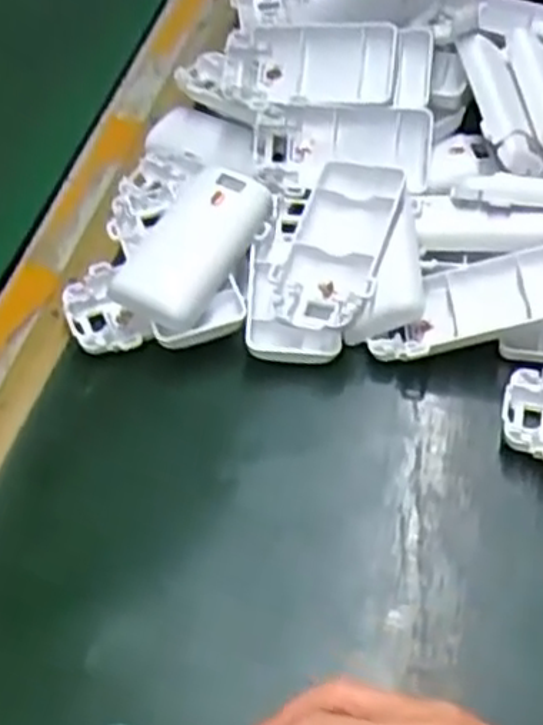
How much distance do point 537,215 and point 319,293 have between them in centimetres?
12.0

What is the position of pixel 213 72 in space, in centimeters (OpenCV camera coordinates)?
(-3.6, -17.9, 55.5)

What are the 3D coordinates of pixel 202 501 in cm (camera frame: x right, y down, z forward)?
(-3.0, 6.0, 37.8)

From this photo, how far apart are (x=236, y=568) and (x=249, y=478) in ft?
0.149

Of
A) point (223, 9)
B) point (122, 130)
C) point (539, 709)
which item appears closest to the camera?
point (539, 709)

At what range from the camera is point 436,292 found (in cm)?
43.2

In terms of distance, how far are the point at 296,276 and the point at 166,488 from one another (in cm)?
12.3

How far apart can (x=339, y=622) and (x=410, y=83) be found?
30.9 centimetres

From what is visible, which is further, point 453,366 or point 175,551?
point 453,366

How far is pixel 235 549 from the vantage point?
0.362 metres

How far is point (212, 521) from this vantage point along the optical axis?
14.62 inches

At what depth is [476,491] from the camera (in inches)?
14.62

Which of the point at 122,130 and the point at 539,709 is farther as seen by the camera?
the point at 122,130

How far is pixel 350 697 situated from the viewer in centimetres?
25.8

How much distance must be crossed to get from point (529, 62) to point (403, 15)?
8.0 cm

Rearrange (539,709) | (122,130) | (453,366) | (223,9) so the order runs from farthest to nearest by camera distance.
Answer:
(223,9), (122,130), (453,366), (539,709)

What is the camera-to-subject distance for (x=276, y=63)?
51.5 centimetres

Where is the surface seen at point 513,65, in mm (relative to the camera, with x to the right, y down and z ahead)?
(141, -173, 520)

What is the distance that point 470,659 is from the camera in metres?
0.325

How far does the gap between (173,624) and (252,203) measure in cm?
21.2

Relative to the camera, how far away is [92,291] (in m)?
0.449

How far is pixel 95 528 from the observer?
0.370 m

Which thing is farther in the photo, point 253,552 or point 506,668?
point 253,552
